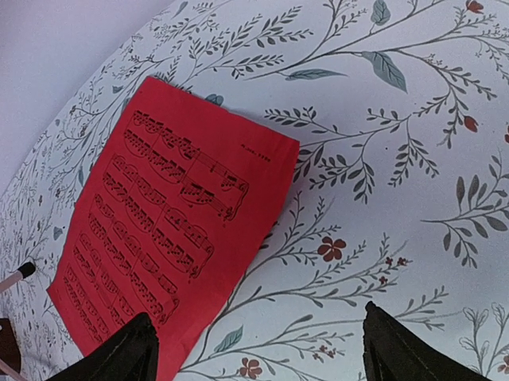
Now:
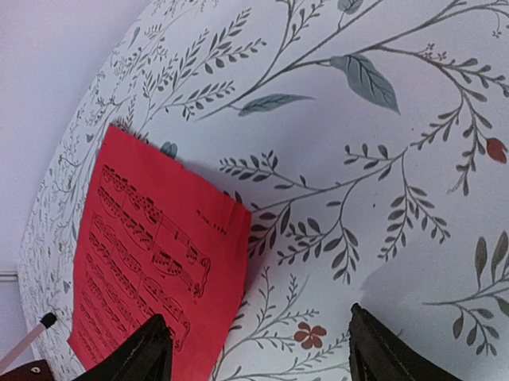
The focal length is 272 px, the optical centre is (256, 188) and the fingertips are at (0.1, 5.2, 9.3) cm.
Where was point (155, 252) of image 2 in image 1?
[185, 184]
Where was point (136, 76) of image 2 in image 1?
[181, 41]
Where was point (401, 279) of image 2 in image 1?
[404, 200]
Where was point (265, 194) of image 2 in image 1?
[303, 136]
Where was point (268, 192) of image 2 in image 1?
[306, 135]
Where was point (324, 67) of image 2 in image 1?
[356, 56]
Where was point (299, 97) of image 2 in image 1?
[336, 73]
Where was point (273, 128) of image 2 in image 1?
[314, 92]
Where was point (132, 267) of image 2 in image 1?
[154, 201]
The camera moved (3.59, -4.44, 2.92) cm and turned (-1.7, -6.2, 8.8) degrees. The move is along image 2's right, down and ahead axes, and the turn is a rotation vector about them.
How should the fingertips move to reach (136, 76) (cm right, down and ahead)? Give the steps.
In image 1: (181, 41)
Lens distortion: significant, but it mostly cancels in the depth
With the camera's turn undone = (181, 41) rotated by (1.7, 6.2, -8.8) degrees = (189, 46)
Parallax in x = 189 - 136 = 53 px
Pixels from centre = 189 - 256 = -67 px
Depth = (focal length * move right - pixels from centre * move ahead) / parallax = (272 * 3.59 - (-67) * 2.92) / 53 = (976.48 - (-195.64)) / 53 = 1172.12 / 53 = 22.1 cm
Right of the camera ≈ -11.1 cm
Down from the camera ≈ -10.5 cm
From the fingertips = (right, down, depth) - fingertips = (-11.1, -10.5, 22.1) - (0.1, 5.2, 9.3) = (-11.2, -15.7, 12.8) cm
Is that point where the fingertips would close? no
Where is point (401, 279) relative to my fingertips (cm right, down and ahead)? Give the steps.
In image 1: (404, 200)
Lens distortion: too large to triangulate
Depth ≈ 8.8 cm
Right of the camera ≈ 5.5 cm
Down from the camera ≈ 3.4 cm
From the fingertips = (right, down, depth) - fingertips = (5.5, 3.4, 8.8) - (0.1, 5.2, 9.3) = (5.4, -1.8, -0.5) cm
Is that point where the fingertips would close? no
